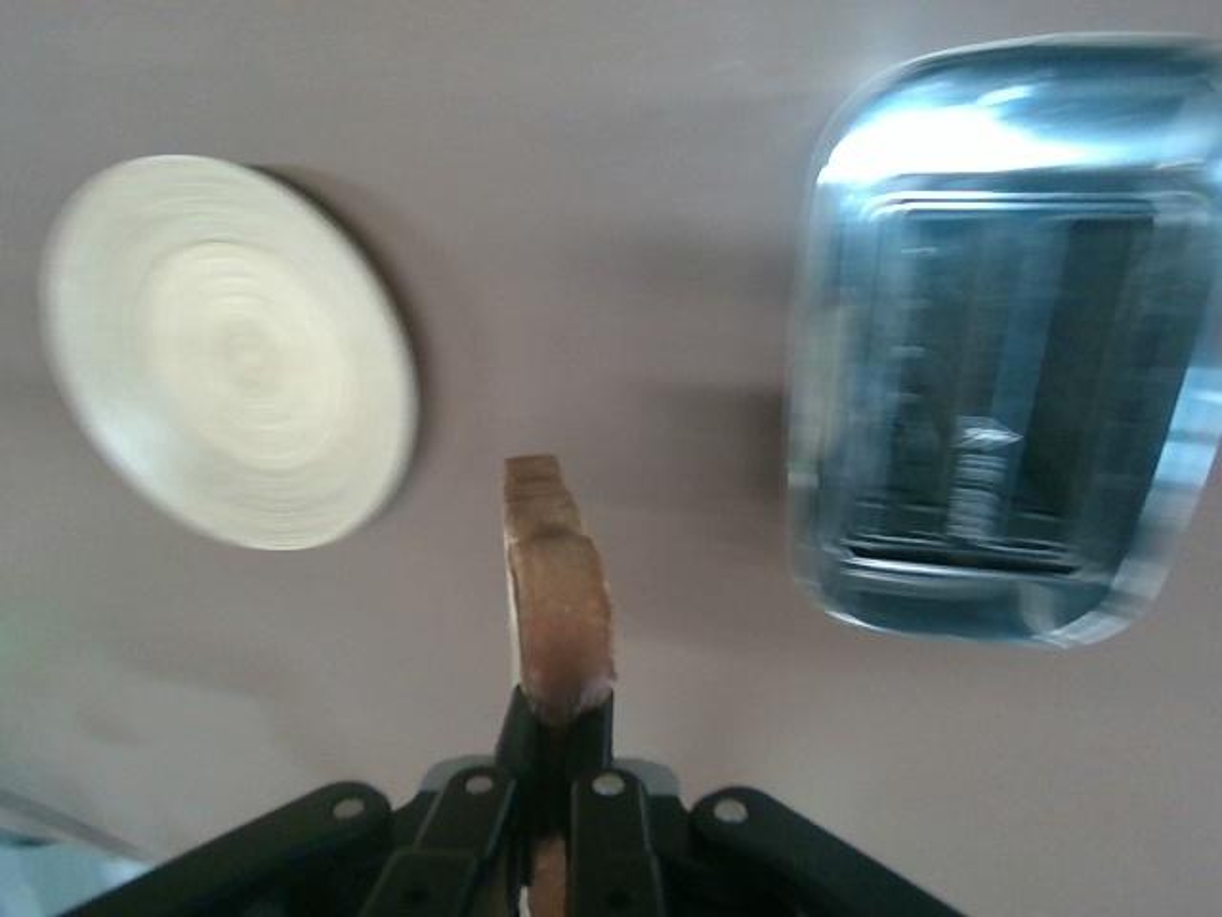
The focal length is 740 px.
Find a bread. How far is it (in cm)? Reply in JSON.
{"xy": [558, 608], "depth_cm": 13.9}
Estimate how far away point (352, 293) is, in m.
0.518
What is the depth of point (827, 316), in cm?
30.5
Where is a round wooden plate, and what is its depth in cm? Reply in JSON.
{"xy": [231, 344], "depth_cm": 58.0}
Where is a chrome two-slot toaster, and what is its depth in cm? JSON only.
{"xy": [1003, 344], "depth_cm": 29.9}
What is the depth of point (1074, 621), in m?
0.330
